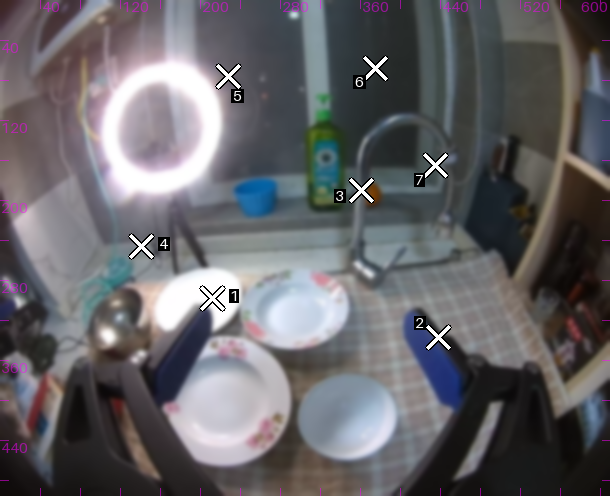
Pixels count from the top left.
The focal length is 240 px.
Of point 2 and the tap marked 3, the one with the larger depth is the tap marked 3.
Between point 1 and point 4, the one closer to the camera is point 1.
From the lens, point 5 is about 48.2 cm away.
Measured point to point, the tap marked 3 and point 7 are 44.3 cm apart.
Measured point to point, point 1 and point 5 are 55.2 cm apart.
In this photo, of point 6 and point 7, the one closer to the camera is point 6.
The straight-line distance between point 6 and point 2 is 66.6 cm.
